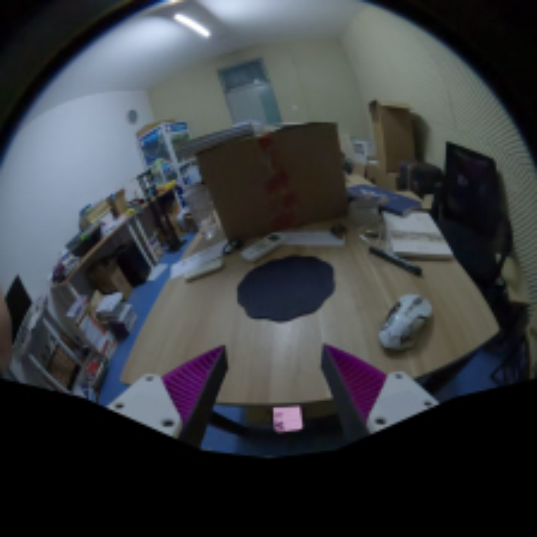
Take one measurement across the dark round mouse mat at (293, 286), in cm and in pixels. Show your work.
True span ≈ 21.1 cm
Opposite edges: (238, 301), (333, 277)
Span in pixels = √((333 - 238)² + (301 - 277)²) = 98 px
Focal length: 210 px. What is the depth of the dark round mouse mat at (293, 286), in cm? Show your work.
Distance = focal length × true span / span in pixels = 210 × 21.1 / 98 = 45.2 cm
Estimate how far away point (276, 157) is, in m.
0.53
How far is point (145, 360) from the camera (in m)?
0.36
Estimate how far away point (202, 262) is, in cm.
62.9
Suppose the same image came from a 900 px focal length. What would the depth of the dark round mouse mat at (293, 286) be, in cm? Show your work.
Distance = focal length × true span / span in pixels = 900 × 21.1 / 98 = 193.8 cm
